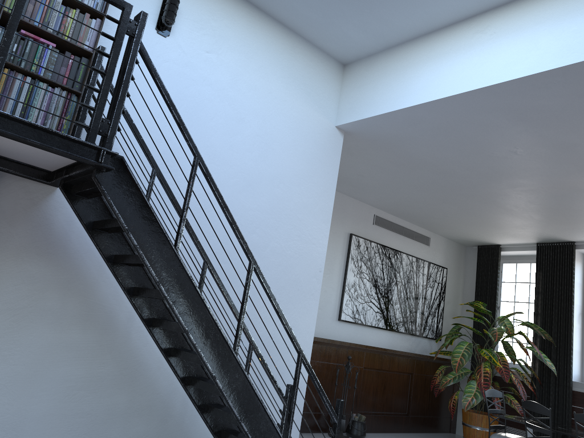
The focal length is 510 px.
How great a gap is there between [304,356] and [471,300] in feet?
21.7

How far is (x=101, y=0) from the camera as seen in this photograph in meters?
3.35

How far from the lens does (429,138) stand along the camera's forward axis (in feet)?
16.5

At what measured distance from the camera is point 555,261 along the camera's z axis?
8.08 m

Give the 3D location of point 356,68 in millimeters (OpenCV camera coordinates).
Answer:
(659, -1329, 5142)

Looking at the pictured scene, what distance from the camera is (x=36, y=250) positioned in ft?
10.5

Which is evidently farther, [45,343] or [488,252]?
[488,252]

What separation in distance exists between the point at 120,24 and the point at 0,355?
2.08 metres

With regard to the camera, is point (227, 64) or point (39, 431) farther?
point (227, 64)

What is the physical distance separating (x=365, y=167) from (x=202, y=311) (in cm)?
365

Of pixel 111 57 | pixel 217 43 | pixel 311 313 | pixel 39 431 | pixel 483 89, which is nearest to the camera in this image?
pixel 111 57

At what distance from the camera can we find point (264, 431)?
3225 millimetres

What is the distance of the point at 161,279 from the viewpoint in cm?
285

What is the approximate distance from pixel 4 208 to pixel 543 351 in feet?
25.4

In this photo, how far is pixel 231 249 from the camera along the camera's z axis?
419 cm

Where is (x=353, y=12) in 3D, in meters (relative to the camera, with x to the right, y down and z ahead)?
(0.54, -1.63, 4.42)

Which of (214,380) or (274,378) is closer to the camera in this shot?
(214,380)

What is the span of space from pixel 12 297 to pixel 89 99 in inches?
51.8

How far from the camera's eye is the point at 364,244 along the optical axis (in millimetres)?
7663

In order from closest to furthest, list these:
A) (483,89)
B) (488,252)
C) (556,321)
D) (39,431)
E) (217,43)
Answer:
1. (39,431)
2. (483,89)
3. (217,43)
4. (556,321)
5. (488,252)

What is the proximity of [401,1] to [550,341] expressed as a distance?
20.0 feet

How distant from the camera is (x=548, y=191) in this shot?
5958mm

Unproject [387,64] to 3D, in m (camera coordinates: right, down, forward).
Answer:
(0.91, -1.28, 4.82)
